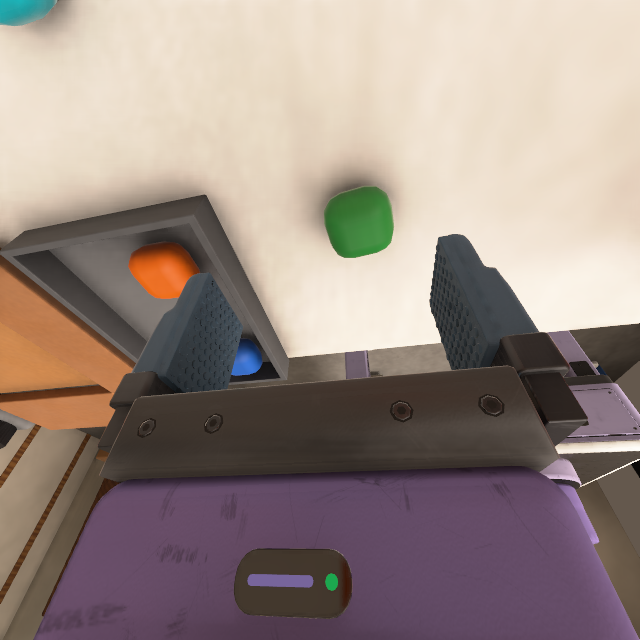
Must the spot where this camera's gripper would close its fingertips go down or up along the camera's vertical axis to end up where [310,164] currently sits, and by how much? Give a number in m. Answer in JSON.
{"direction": "up", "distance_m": 0.073}

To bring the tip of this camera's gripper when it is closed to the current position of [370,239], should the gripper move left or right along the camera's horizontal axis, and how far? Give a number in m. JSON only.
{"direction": "right", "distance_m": 0.027}

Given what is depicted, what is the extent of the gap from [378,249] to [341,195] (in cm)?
3.8

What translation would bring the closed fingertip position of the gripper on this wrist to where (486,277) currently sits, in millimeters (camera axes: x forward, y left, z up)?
(-41, -50, -1)

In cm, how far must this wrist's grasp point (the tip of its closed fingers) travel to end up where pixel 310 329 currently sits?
14.3

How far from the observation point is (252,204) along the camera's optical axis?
17.9 cm

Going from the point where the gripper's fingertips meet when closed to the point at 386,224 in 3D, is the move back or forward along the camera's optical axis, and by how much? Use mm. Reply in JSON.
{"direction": "forward", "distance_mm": 30}

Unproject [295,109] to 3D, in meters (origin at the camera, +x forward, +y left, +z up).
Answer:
(0.141, 0.012, 0.104)

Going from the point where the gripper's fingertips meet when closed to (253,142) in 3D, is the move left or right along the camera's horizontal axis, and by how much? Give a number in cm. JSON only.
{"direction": "left", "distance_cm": 3.8}

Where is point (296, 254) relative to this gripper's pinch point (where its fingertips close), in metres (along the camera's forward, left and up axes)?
(0.076, 0.019, 0.033)

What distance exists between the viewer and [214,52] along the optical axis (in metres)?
0.126

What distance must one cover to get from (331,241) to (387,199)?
39 millimetres

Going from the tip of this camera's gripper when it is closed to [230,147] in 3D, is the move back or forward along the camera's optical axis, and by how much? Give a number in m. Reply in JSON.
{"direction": "forward", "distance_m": 0.024}

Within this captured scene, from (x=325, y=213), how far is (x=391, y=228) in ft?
0.129

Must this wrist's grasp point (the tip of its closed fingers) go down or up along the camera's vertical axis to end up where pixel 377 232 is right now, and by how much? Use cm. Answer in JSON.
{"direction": "up", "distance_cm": 3.5}

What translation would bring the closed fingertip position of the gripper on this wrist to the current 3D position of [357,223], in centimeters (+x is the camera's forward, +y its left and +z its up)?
(2.7, -1.8, 3.9)

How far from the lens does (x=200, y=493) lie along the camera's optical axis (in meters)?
0.057

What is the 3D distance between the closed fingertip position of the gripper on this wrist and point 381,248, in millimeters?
61

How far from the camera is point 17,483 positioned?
257.1 centimetres

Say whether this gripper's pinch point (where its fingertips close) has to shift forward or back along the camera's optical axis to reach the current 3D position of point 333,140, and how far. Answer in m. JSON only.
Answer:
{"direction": "forward", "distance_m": 0.021}
